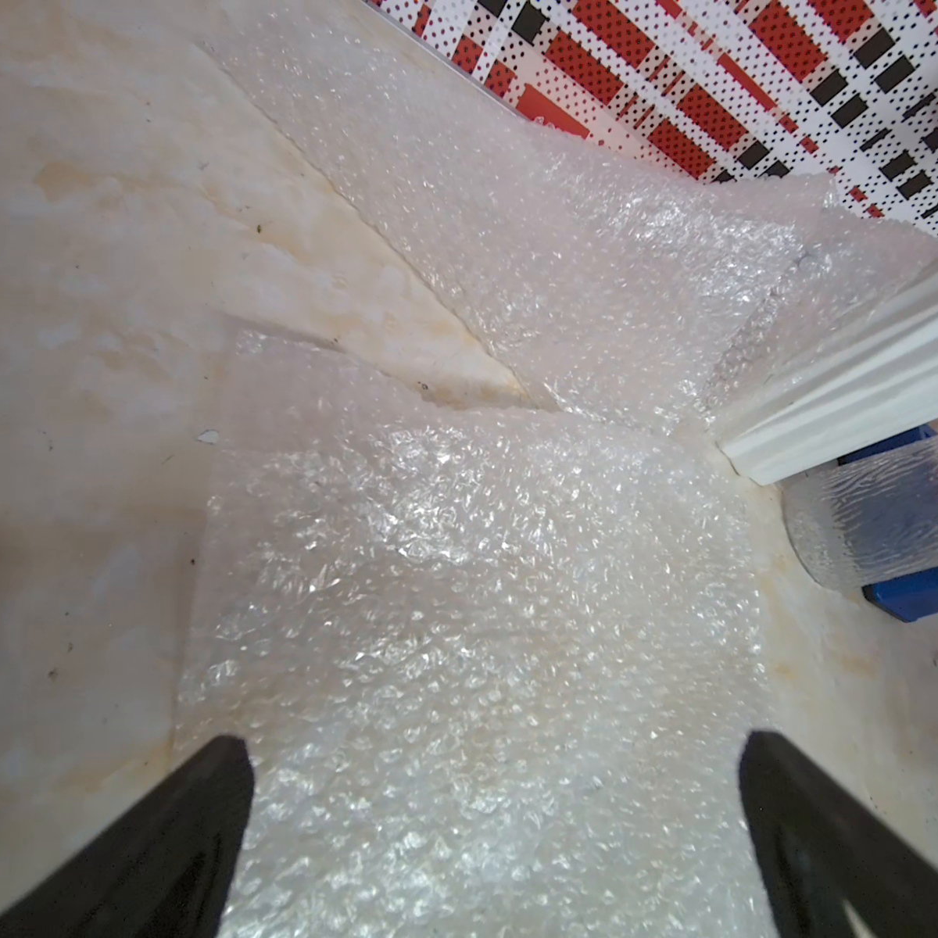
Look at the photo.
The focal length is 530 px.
Input: How far in the gripper's pointing direction does the bubble wrap at [477, 653] lie beyond the fingertips?
Output: 4.1 inches.
Input: Q: lateral offset of the bubble wrap at [477, 653] from the end effector's fingertips.
Output: Left 0.2 inches.
